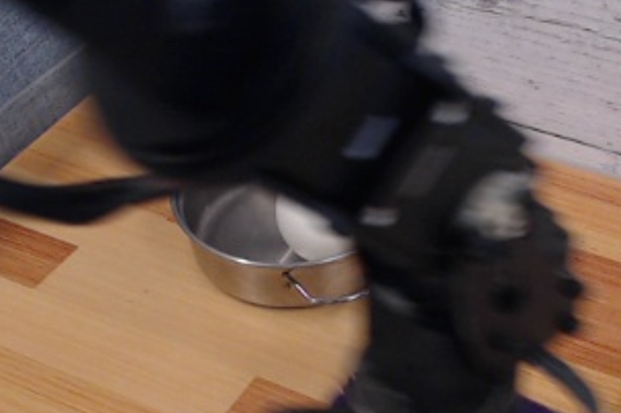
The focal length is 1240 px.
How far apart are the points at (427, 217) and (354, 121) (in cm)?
2.9
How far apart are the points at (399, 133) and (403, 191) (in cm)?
1.1
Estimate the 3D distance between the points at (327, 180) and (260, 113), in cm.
3.8
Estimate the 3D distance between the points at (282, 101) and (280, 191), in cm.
3.5
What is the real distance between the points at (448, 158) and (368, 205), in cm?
1.9
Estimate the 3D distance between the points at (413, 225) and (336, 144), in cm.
2.7
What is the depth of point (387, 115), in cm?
22.7
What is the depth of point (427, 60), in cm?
21.8
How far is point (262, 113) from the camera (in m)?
0.18
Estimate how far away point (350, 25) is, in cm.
20.5
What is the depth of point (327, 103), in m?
0.21
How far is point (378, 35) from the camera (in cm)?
21.2
